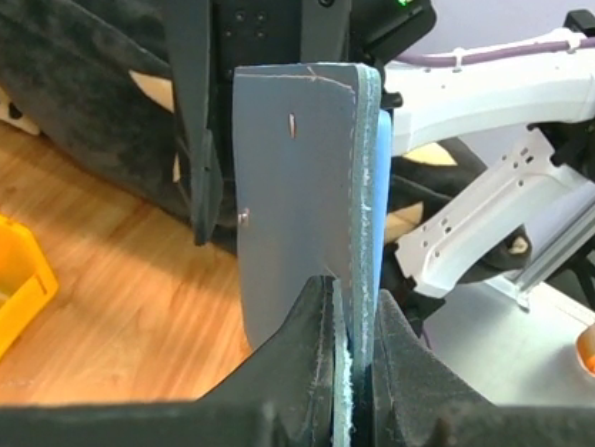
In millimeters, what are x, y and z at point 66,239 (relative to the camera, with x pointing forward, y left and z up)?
(664, 237, -16)

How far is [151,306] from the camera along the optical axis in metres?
0.651

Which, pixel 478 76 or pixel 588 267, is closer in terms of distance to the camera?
pixel 478 76

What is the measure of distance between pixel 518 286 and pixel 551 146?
502mm

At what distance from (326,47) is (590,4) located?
2.014 ft

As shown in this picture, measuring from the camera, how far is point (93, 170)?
0.676m

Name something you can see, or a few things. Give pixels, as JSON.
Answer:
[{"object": "light blue strip", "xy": [384, 187]}]

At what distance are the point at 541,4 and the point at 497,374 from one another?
0.490 metres

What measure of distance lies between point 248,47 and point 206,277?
0.451 meters

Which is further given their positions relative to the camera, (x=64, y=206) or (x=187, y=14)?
(x=64, y=206)

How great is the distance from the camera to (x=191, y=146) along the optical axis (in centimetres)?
26.7

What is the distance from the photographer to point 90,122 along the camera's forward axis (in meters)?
0.601

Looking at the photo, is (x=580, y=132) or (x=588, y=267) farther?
(x=588, y=267)

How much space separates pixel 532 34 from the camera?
774mm

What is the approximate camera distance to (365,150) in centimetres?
11.6

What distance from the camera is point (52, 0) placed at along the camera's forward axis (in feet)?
1.742

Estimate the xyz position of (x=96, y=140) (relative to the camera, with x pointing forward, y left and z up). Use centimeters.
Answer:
(61.9, 19.3, 8.1)

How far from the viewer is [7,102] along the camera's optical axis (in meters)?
0.658
